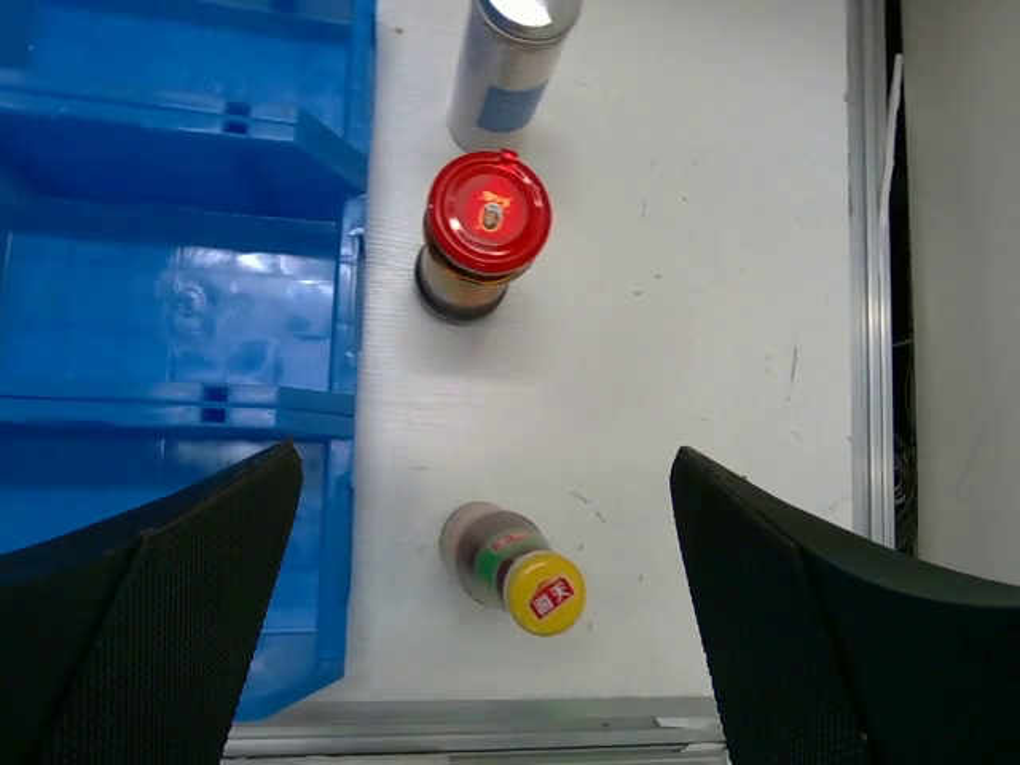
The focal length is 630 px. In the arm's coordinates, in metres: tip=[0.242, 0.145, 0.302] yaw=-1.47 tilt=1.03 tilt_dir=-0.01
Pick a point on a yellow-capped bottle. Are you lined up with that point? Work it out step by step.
Yellow-capped bottle: at (498, 553)
Going straight down, the gripper lands at: (424, 469)
Offset right in the image: about 0.029 m
Offset up in the image: about -0.041 m
Image right, in the arm's axes = (cos(yaw), sin(yaw)) = (cos(-1.47), sin(-1.47)) = (0.101, -0.995)
Image up, in the arm's axes = (-sin(yaw), cos(yaw)) = (0.995, 0.101)
Move = offset right * image right + offset up * image up = 0.029 * (0.101, -0.995) + (-0.041) * (0.995, 0.101) = (-0.038, -0.033) m
Goal = tip + move = (0.242, 0.145) + (-0.038, -0.033) = (0.204, 0.112) m
Length of the move = sqrt((-0.038)^2 + (-0.033)^2) = 0.050 m
Lined up (within 0.02 m)? 0.050 >= 0.02, so no
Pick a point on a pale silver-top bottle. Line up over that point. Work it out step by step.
Pale silver-top bottle: at (515, 39)
Going straight down, the gripper lands at: (424, 469)
Offset right in the image: about 0.036 m
Offset up in the image: about 0.229 m
Image right, in the arm's axes = (cos(yaw), sin(yaw)) = (cos(-1.47), sin(-1.47)) = (0.101, -0.995)
Image up, in the arm's axes = (-sin(yaw), cos(yaw)) = (0.995, 0.101)
Move = offset right * image right + offset up * image up = 0.036 * (0.101, -0.995) + 0.229 * (0.995, 0.101) = (0.231, -0.013) m
Goal = tip + move = (0.242, 0.145) + (0.231, -0.013) = (0.473, 0.132) m
Length of the move = sqrt(0.231^2 + (-0.013)^2) = 0.231 m
Lined up already (within 0.02 m)? 0.231 >= 0.02, so no
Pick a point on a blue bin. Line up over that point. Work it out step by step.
Blue bin: at (185, 136)
Going straight down, the gripper lands at: (424, 469)
Offset right in the image: about -0.134 m
Offset up in the image: about 0.171 m
Image right, in the arm's axes = (cos(yaw), sin(yaw)) = (cos(-1.47), sin(-1.47)) = (0.101, -0.995)
Image up, in the arm's axes = (-sin(yaw), cos(yaw)) = (0.995, 0.101)
Move = offset right * image right + offset up * image up = -0.134 * (0.101, -0.995) + 0.171 * (0.995, 0.101) = (0.157, 0.151) m
Goal = tip + move = (0.242, 0.145) + (0.157, 0.151) = (0.399, 0.296) m
Length of the move = sqrt(0.157^2 + 0.151^2) = 0.218 m
Lined up already (within 0.02 m)? 0.218 >= 0.02, so no
